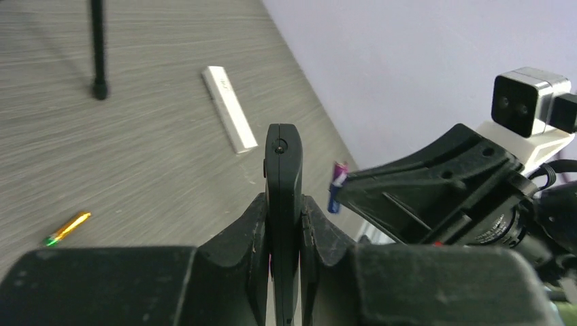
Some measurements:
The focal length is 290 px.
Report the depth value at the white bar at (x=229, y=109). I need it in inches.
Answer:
19.1
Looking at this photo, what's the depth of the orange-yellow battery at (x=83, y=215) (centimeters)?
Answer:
29.3
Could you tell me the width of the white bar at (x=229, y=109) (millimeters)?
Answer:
38
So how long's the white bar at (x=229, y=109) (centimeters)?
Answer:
15.5
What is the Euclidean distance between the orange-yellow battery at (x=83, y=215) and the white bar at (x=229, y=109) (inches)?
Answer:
10.4
